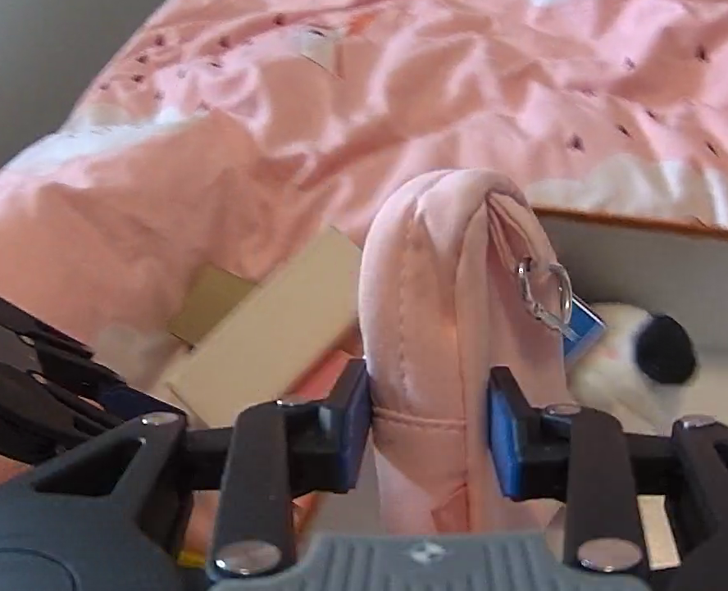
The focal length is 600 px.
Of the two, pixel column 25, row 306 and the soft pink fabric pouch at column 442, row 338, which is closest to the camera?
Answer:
soft pink fabric pouch at column 442, row 338
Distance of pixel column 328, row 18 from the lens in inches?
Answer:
24.0
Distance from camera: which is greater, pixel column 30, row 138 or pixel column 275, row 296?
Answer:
pixel column 30, row 138
